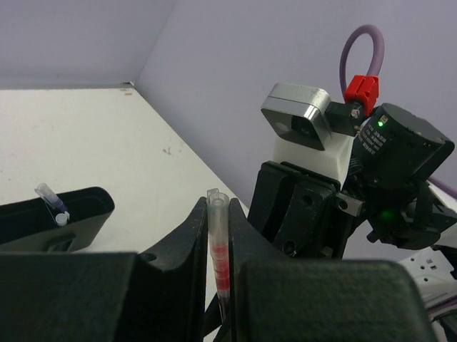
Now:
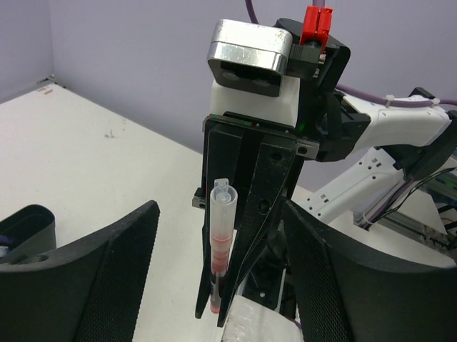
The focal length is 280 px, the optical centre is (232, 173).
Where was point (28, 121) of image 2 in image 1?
[105, 112]
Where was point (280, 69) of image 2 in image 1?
moved
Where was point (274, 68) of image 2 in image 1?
moved
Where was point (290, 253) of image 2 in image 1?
on the gripper
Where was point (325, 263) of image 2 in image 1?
on the gripper
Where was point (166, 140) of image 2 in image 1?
[213, 175]
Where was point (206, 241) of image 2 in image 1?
moved
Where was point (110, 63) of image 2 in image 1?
[192, 90]
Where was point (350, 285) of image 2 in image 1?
on the gripper
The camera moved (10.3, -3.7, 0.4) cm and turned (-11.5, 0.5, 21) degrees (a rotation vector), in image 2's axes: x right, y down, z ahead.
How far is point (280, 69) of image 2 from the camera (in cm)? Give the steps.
Same point in image 1: it moved, so can't triangulate
Depth by eye ≈ 13.9 cm
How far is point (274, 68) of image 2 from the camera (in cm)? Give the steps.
Same point in image 1: it moved, so can't triangulate
Depth by eye ≈ 13.7 cm
